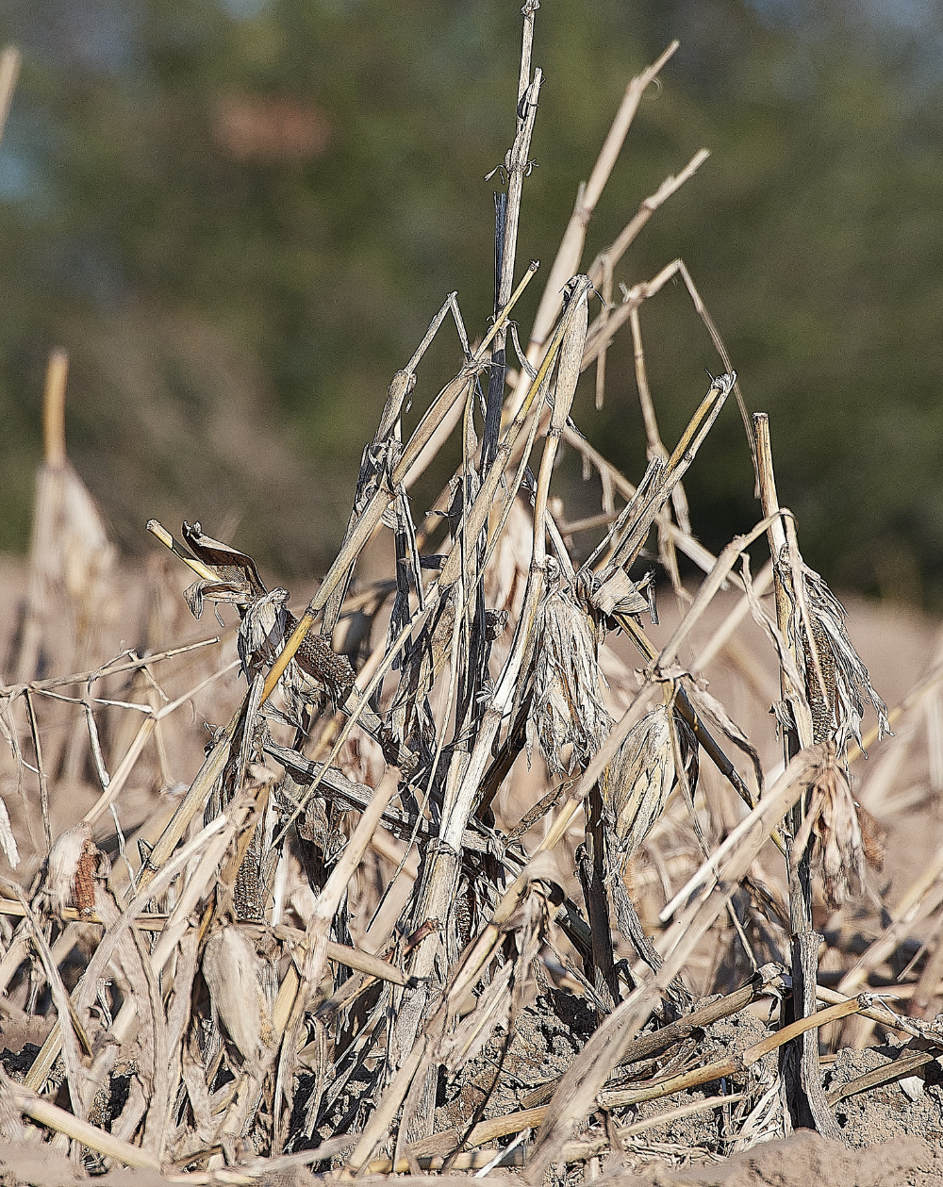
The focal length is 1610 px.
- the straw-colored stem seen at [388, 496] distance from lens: 151 centimeters
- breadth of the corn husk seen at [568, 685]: 7 centimeters
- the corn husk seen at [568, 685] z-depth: 148 centimeters
